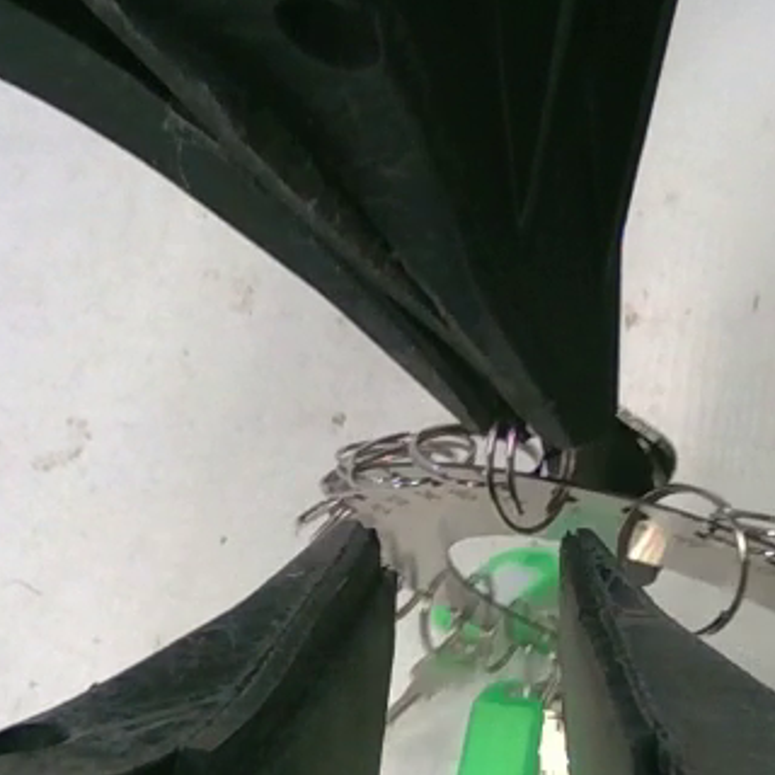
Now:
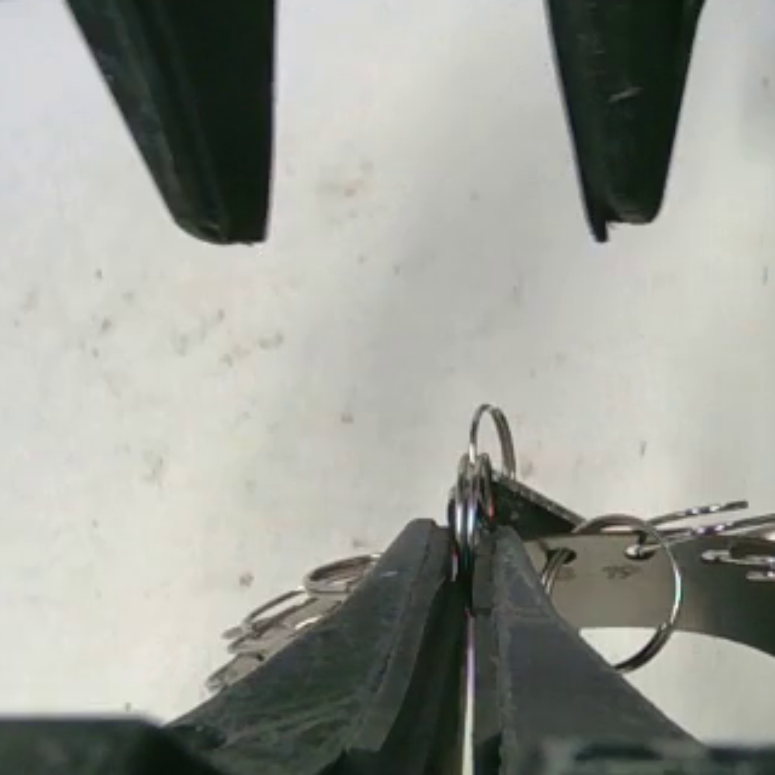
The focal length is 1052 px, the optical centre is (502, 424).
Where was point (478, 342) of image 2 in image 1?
hidden
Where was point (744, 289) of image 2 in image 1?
out of view
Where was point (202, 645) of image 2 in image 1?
[294, 483]
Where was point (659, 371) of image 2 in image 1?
out of view
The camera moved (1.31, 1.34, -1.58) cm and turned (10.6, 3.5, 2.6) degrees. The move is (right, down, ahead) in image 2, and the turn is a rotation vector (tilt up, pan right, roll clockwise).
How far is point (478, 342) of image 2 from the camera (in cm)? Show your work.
Same point in image 1: hidden, so can't triangulate
Estimated depth ≈ 43.2 cm
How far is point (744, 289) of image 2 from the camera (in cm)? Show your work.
Same point in image 1: out of view, so can't triangulate
Estimated depth ≈ 42.1 cm
